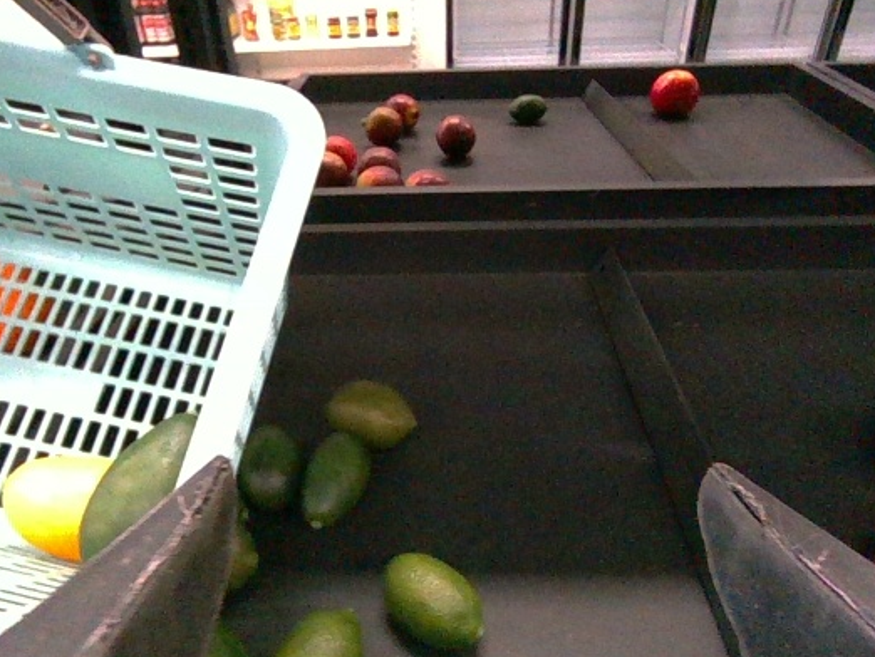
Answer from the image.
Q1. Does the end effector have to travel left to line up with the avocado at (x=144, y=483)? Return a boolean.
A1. true

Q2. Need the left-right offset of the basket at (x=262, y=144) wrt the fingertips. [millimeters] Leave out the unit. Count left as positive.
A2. 89

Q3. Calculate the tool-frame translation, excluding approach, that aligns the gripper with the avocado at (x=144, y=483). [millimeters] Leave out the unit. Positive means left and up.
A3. 165, -201

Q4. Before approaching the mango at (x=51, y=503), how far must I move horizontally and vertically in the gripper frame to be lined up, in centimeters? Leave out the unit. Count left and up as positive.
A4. 22.6, -21.9

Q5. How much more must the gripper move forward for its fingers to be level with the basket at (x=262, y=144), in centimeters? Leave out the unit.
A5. 28.6

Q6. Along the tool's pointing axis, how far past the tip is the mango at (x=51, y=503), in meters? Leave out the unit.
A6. 0.219

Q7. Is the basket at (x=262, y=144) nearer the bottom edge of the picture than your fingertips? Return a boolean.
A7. false

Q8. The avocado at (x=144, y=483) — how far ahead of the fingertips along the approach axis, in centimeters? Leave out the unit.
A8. 21.7

